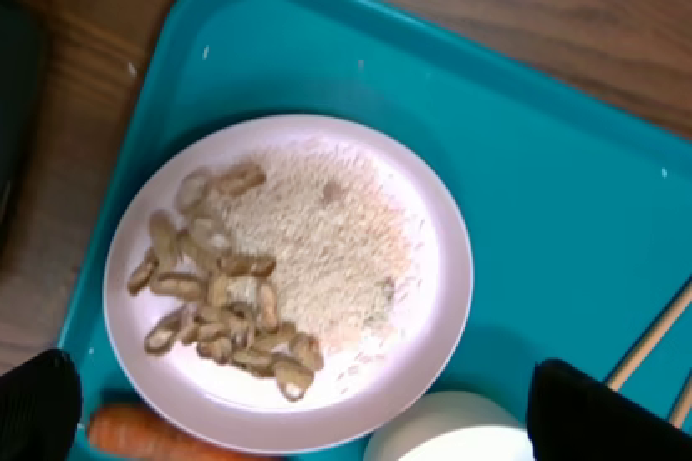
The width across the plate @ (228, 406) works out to 186 millimetres.
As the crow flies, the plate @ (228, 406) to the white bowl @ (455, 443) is 122 millimetres.
